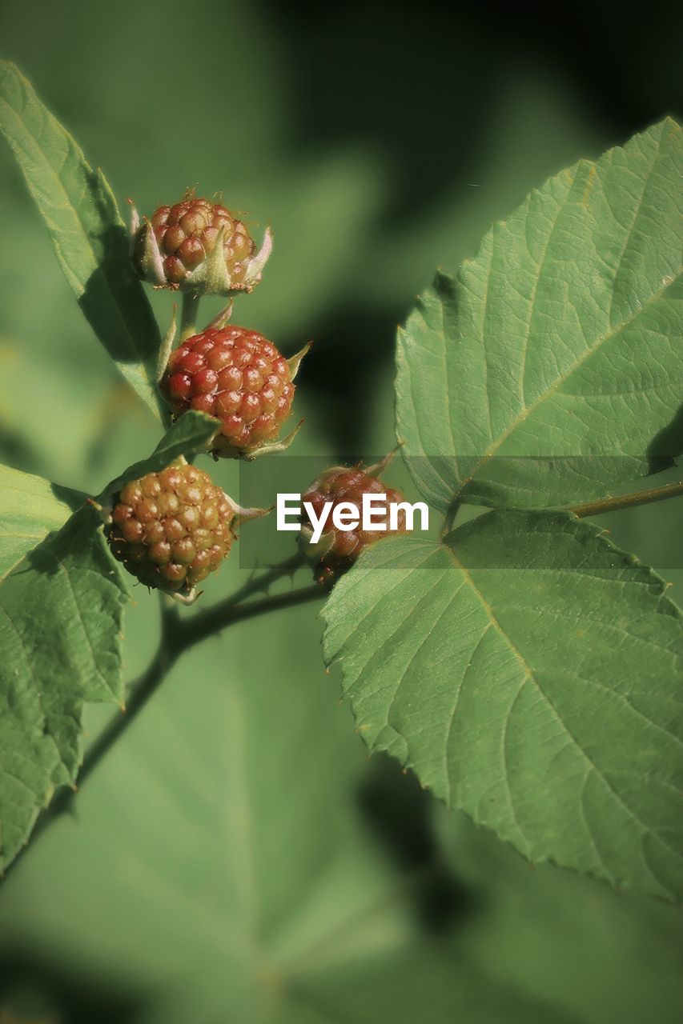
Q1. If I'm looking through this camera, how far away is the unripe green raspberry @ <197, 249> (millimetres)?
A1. Somewhere near 165 mm.

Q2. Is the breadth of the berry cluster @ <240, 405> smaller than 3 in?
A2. Yes.

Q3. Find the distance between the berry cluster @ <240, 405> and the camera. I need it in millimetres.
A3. The depth is 161 mm.

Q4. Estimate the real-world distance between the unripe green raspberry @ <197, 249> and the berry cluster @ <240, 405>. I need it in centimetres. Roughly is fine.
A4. 2 cm or so.

